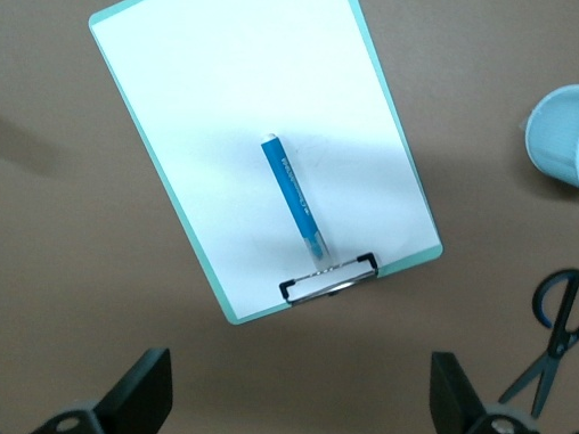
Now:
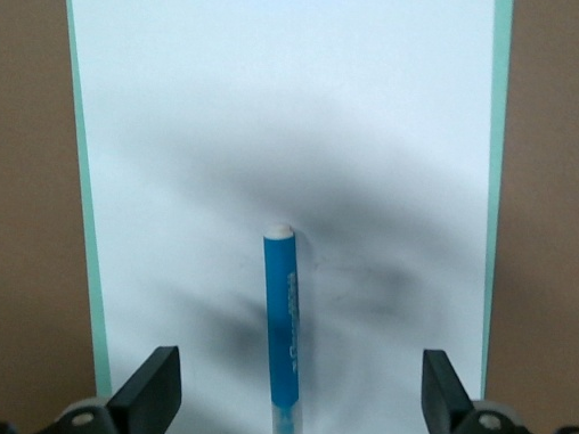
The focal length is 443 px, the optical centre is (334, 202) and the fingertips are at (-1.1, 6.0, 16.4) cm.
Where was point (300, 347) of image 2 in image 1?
[307, 202]
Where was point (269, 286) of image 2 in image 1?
[274, 170]
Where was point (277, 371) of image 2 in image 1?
[298, 218]
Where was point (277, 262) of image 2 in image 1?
[272, 153]
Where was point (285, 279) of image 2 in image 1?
[280, 162]
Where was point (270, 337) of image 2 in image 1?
[287, 201]
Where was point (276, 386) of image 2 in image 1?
[300, 226]
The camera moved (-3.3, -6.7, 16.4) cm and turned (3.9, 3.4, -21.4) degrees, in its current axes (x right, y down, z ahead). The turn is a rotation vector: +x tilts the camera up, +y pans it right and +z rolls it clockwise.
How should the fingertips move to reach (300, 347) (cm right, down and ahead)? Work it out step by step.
In image 1: (307, 202)
Lens distortion: small
Without the rotation = (307, 202) rotated by (-3.9, -3.4, 21.4) degrees = (277, 217)
Shift in y = 217 − 347 = -130 px
Pixels from centre = 217 − 202 = 15 px
Depth = (focal length × move down − pixels from centre × move ahead) ÷ shift = (443 × (-6.7) − 15 × 16.4) ÷ (-130) = (-2968.1 − 246) ÷ (-130) = -3214.1 ÷ (-130) = 24.7 cm
Right of the camera = (x − centre x) × depth ÷ focal length = (300 − 334) × 24.7 ÷ 443 = -1.9 cm
Down from the camera = (y − centre y) × depth ÷ focal length = (347 − 202) × 24.7 ÷ 443 = 8.1 cm
From the fingertips = (right, down, depth) − fingertips = (-1.9, 8.1, 24.7) − (-1.1, 6.0, 16.4) = (-0.8, 2.1, 8.3) cm
Between the fingers? no
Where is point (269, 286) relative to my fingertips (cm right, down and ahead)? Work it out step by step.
In image 1: (274, 170)
Lens distortion: small
Without the rotation = (274, 170) rotated by (-3.9, -3.4, 21.4) degrees = (258, 175)
Shift in y = 175 − 286 = -111 px
Pixels from centre = 175 − 202 = -27 px
Depth = (focal length × move down − pixels from centre × move ahead) ÷ shift = (443 × (-6.7) − (-27) × 16.4) ÷ (-111) = (-2968.1 − (-442.8)) ÷ (-111) = -2525.3 ÷ (-111) = 22.8 cm
Right of the camera = (x − centre x) × depth ÷ focal length = (269 − 334) × 22.8 ÷ 443 = -3.3 cm
Down from the camera = (y − centre y) × depth ÷ focal length = (286 − 202) × 22.8 ÷ 443 = 4.3 cm
From the fingertips = (right, down, depth) − fingertips = (-3.3, 4.3, 22.8) − (-1.1, 6.0, 16.4) = (-2.2, -1.7, 6.4) cm
Between the fingers? no
